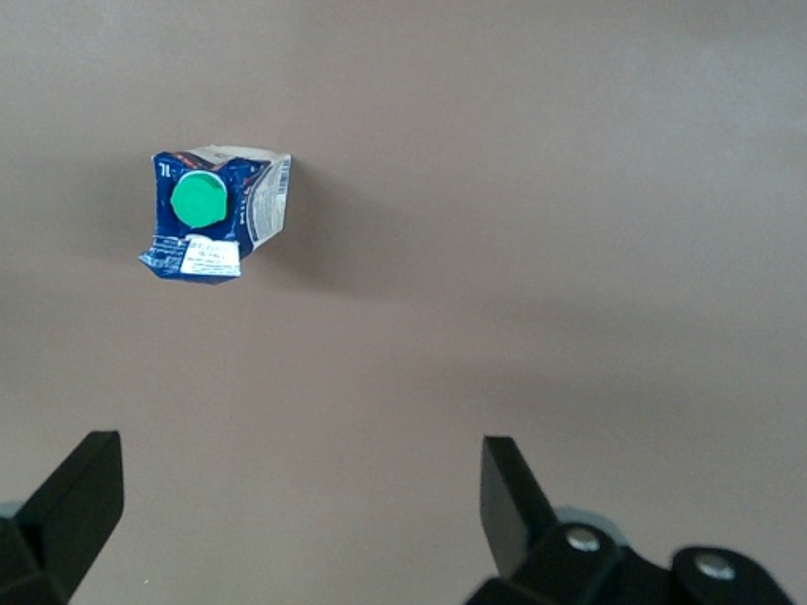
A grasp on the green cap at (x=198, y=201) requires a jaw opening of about 0.034 meters.
